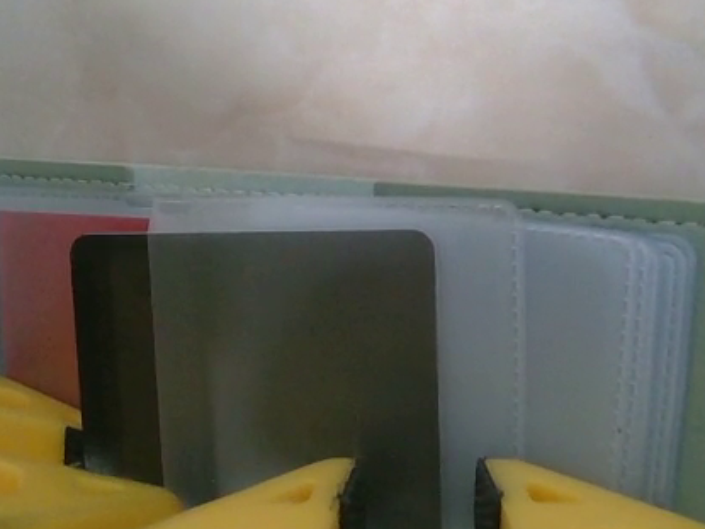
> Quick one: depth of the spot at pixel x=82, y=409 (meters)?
About 0.111 m
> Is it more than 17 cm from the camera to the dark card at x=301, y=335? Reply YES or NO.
NO
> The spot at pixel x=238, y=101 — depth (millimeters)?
About 108 mm
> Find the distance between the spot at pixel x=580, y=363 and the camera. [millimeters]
About 85 mm
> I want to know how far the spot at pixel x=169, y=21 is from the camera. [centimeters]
About 11.1 cm
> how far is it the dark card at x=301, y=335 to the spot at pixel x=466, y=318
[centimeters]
About 2.4 cm
